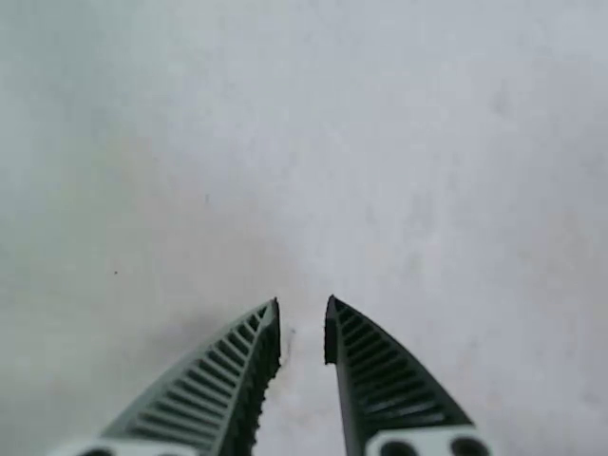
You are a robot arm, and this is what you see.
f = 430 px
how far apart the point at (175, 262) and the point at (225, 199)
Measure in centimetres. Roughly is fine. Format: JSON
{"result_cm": 3}

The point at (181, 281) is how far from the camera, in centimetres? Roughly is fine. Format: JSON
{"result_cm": 16}

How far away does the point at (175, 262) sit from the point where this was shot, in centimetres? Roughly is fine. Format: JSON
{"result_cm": 16}

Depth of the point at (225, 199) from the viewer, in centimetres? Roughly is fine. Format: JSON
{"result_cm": 17}

